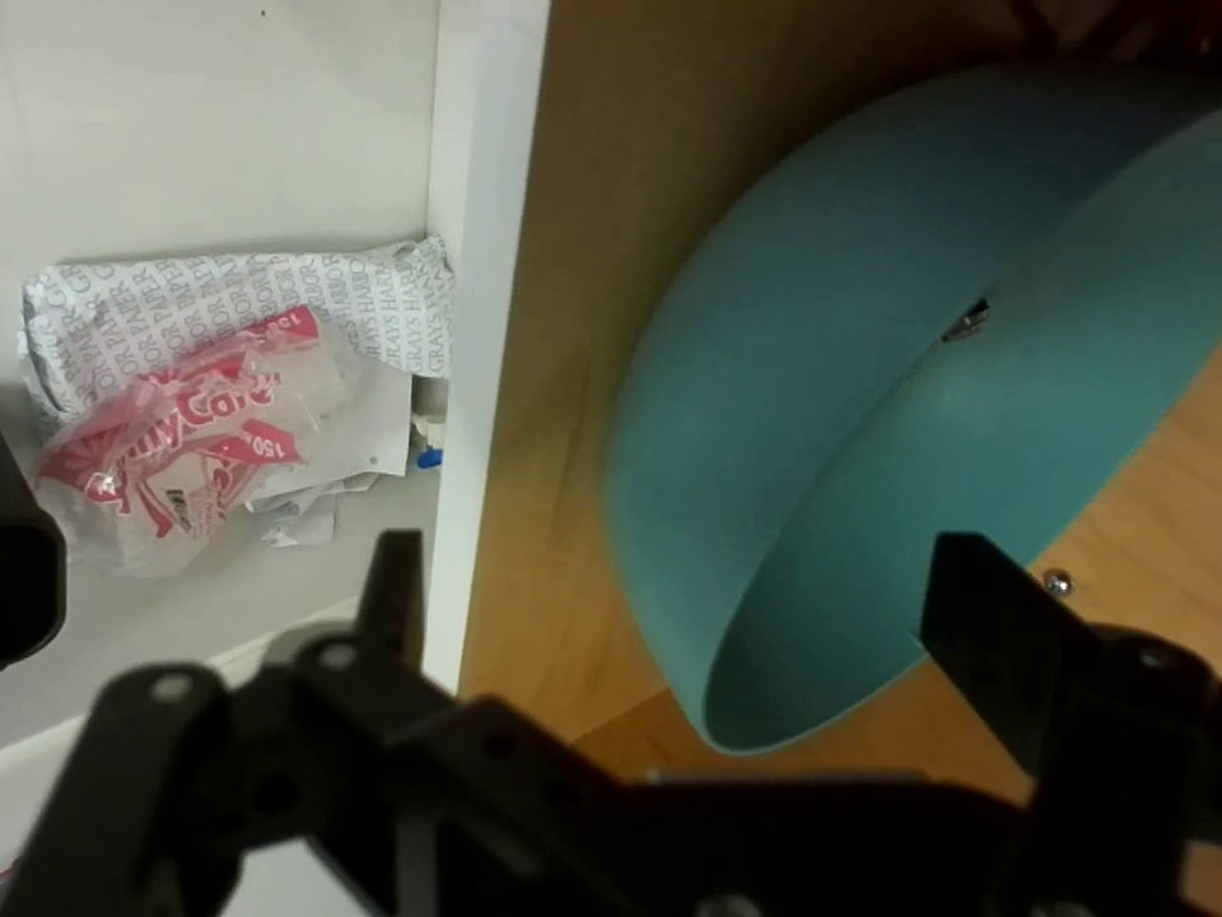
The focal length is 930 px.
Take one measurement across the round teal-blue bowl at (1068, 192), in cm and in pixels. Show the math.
Real span ≈ 13.7 cm
Opposite edges: (646, 641), (1168, 76)
Span in pixels = √((1168 − 646)² + (641 − 76)²) = 769 px
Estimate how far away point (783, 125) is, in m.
0.19
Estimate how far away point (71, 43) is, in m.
0.57
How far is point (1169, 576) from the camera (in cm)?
36.2
